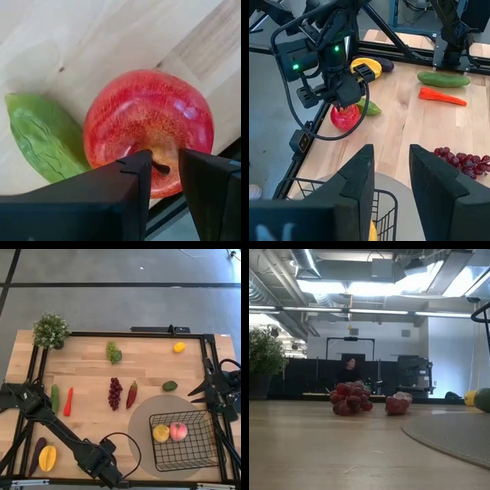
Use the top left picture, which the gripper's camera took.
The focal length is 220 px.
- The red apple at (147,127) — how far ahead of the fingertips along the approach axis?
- 0.005 meters
